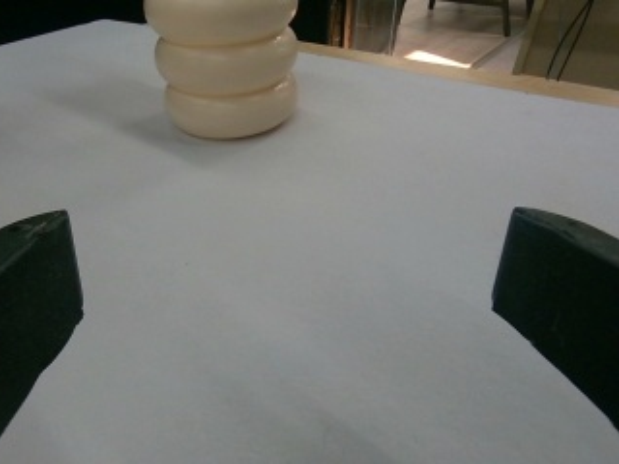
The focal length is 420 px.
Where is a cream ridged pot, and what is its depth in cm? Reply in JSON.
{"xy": [227, 43], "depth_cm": 26.3}
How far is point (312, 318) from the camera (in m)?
0.175
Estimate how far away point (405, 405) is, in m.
0.143
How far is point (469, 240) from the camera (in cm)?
20.6
